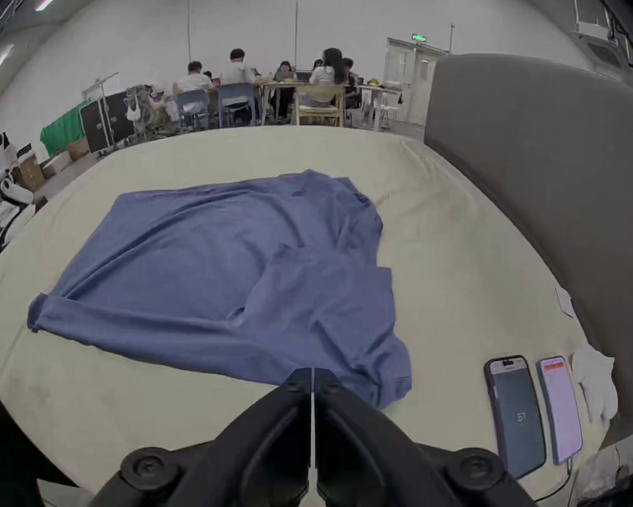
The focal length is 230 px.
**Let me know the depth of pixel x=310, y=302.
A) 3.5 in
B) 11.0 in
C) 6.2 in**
B)

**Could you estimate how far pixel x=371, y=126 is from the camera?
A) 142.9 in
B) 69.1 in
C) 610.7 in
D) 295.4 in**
A)

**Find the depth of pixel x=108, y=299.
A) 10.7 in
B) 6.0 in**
A)

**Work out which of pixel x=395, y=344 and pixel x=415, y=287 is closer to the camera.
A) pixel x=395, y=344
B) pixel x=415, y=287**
A)

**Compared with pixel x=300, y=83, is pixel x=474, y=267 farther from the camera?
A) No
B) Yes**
A)

